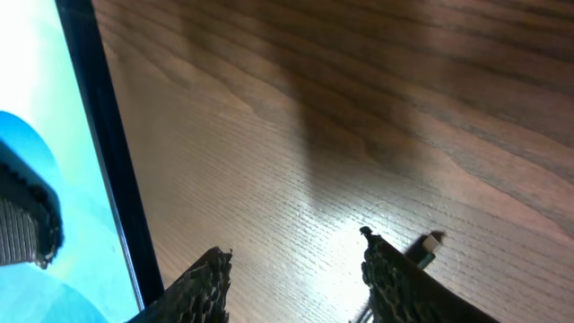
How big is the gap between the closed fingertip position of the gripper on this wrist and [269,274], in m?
0.138

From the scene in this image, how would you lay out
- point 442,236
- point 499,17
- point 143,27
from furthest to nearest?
point 143,27, point 442,236, point 499,17

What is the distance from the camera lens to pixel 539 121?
0.125 metres

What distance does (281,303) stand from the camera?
22.1 cm

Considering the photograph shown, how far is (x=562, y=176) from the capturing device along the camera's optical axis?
0.410 feet

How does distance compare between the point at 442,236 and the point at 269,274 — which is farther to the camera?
the point at 269,274

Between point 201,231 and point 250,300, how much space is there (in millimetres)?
70

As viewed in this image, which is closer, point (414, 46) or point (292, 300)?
point (414, 46)

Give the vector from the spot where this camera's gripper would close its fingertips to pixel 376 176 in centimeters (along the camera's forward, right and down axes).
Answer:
(7.1, 5.3, -2.6)

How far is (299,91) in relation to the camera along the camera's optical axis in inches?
7.12

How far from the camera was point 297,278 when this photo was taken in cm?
20.9

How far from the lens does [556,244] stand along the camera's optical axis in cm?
13.0

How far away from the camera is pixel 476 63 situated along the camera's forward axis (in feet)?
0.436

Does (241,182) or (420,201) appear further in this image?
(241,182)

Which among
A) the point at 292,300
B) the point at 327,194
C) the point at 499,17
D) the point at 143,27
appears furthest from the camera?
the point at 143,27

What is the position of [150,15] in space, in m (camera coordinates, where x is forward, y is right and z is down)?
(0.235, -0.109, -0.118)

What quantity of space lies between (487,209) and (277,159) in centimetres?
12.1

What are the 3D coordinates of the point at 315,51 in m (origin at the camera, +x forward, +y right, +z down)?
(0.171, 0.018, -0.064)

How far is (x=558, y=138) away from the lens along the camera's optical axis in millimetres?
123

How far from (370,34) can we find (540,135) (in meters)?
0.091

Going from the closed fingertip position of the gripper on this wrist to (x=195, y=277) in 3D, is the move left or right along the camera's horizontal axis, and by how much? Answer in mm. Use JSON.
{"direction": "left", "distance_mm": 24}

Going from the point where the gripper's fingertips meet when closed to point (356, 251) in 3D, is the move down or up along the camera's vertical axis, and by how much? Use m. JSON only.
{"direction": "down", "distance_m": 0.022}

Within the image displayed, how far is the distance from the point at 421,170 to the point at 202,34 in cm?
17.4

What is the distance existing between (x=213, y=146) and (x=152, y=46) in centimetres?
10.2

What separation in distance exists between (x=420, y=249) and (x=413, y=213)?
2.1 centimetres

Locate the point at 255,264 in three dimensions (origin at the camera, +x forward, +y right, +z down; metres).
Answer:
(0.227, -0.023, 0.081)

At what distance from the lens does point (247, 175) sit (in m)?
0.214
